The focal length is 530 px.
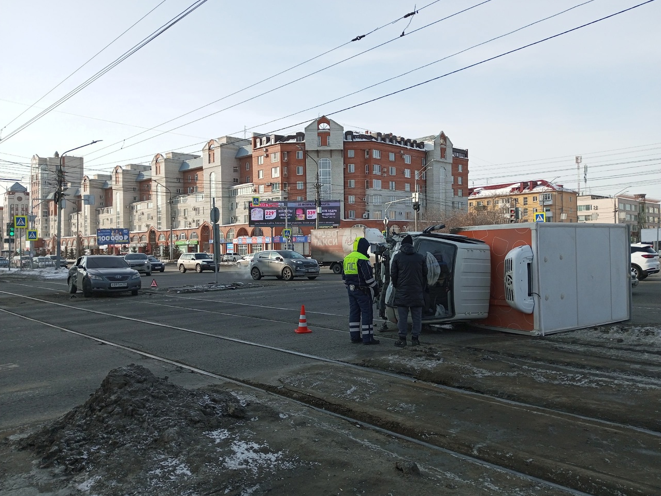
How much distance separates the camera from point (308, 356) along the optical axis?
26.7 ft

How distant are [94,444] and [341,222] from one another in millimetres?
72656

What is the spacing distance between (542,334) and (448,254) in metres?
2.12

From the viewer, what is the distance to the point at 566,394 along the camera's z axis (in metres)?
5.82

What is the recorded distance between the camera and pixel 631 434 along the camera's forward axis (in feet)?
15.1

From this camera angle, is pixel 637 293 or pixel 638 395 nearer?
pixel 638 395

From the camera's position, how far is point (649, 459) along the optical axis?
405cm

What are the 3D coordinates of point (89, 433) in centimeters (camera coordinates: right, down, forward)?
(-199, 153, 440)

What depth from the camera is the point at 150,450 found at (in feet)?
13.6

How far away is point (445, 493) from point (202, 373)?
14.4 feet

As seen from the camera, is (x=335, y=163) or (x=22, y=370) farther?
(x=335, y=163)

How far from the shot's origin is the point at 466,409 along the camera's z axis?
534cm

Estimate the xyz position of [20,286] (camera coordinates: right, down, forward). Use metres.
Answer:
(-16.28, 2.04, 28.02)

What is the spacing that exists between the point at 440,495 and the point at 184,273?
41501 mm

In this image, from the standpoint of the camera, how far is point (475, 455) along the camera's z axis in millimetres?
4184

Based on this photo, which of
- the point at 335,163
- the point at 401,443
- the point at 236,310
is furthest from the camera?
the point at 335,163

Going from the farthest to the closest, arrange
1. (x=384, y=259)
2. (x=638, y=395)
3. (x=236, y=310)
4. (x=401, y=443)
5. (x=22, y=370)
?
1. (x=236, y=310)
2. (x=384, y=259)
3. (x=22, y=370)
4. (x=638, y=395)
5. (x=401, y=443)

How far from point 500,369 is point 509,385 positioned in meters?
0.76

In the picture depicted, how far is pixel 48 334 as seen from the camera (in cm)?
1087

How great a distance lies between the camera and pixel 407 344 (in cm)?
882

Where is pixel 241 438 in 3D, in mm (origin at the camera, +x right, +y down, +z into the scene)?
(-743, 1595, 4458)

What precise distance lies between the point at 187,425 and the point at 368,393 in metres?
2.10

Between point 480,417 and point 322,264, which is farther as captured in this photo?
point 322,264
